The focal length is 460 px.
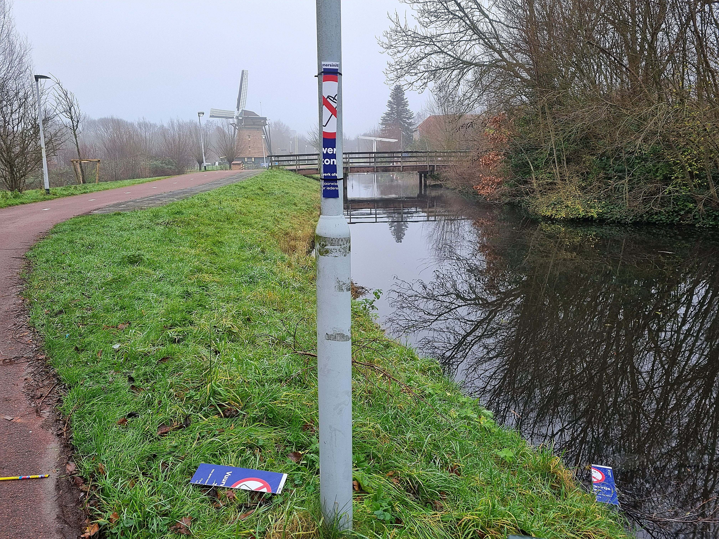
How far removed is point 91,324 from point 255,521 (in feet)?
10.3

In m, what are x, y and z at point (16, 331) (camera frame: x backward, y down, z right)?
(-4.36, 0.59, -3.24)

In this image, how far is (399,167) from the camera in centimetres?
3262

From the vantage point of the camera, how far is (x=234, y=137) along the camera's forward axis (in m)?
59.2

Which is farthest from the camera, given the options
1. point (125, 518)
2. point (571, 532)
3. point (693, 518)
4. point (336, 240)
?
point (693, 518)

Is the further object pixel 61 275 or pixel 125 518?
pixel 61 275

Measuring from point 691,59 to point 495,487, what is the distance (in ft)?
51.2

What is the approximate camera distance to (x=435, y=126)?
43.7 meters

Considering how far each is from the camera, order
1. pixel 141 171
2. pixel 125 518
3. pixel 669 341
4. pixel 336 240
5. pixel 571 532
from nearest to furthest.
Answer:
pixel 336 240, pixel 125 518, pixel 571 532, pixel 669 341, pixel 141 171

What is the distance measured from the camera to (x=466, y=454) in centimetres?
333

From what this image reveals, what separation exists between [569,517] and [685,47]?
15.4m

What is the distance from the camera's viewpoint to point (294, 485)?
2.56 m

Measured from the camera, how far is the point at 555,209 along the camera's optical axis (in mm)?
16859

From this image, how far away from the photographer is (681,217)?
14219 millimetres

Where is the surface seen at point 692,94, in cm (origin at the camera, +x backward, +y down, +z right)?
(-1326, -502, 957)

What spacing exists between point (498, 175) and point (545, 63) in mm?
5955

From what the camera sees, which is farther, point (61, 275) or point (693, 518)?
point (61, 275)

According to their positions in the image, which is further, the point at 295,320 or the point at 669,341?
the point at 669,341

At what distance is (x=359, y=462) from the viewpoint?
286cm

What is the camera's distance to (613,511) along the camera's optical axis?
11.2 feet

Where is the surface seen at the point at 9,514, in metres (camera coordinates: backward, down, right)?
(-2.23, 1.19, -1.69)

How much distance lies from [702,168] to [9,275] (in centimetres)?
1666

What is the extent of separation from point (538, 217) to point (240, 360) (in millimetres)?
16087
